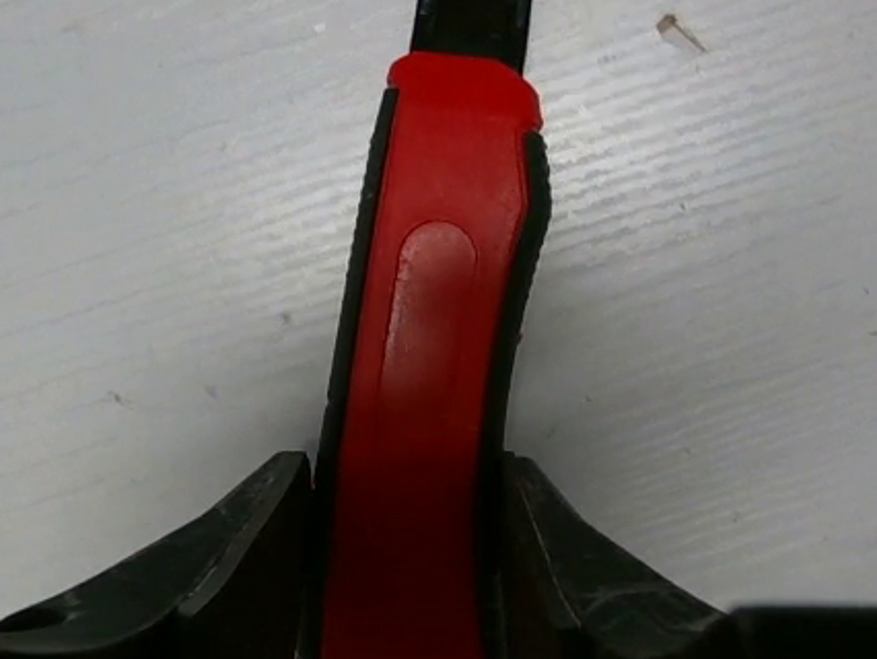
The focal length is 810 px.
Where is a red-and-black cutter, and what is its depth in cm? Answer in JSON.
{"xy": [400, 653], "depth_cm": 13.5}
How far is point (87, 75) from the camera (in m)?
0.150
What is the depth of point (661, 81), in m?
0.145
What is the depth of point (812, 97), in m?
0.144
